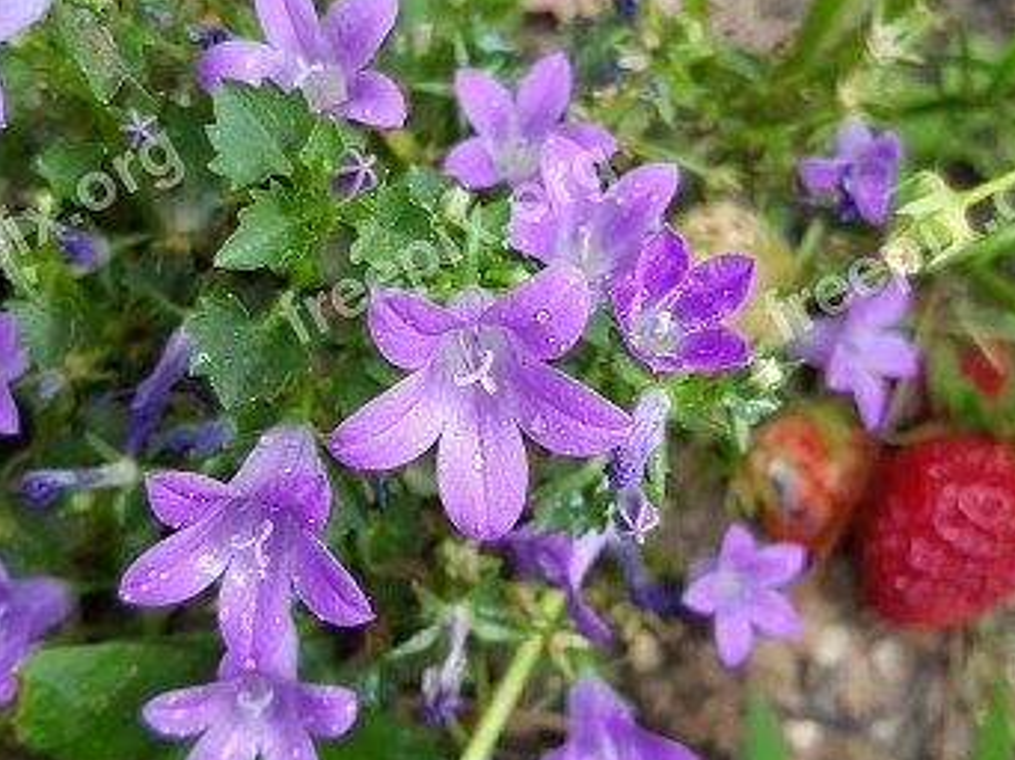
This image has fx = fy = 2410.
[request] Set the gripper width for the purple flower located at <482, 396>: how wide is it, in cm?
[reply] 2.6 centimeters.
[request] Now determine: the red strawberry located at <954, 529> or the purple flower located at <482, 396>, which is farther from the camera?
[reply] The red strawberry.
